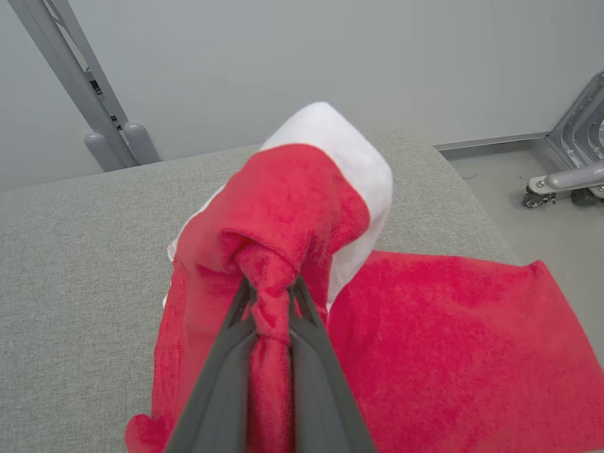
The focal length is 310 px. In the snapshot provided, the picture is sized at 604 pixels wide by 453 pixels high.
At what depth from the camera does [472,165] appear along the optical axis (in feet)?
2.748

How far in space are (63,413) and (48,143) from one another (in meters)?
0.537

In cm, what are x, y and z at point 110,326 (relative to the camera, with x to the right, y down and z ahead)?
(-14.1, 7.4, 20.8)

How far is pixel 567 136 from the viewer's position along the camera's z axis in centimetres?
80.4

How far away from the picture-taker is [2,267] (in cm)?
23.3

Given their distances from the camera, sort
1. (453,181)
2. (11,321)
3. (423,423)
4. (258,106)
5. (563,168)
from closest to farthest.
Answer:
(423,423) → (11,321) → (453,181) → (258,106) → (563,168)

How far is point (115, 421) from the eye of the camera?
174 mm

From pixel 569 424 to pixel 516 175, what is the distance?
2.565 feet

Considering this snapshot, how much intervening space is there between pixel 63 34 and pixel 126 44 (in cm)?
8.5

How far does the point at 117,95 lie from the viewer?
506mm

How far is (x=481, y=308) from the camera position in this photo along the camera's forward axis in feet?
0.691

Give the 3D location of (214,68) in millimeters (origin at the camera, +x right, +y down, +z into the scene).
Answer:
(-144, -258, 512)

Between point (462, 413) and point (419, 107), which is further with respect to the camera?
point (419, 107)

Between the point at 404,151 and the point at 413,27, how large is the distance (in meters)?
0.307

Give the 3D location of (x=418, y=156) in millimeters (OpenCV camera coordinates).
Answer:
(121, -73, 347)

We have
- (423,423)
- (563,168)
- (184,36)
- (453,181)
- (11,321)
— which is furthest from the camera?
(563,168)

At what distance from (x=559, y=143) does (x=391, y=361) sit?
88.2 cm

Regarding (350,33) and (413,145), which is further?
(350,33)

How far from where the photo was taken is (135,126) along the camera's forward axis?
1.776 feet

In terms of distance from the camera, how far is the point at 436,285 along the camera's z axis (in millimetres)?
215

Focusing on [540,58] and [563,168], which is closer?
[540,58]

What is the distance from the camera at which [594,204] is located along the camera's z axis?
2.535 feet

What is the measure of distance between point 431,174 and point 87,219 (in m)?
0.337
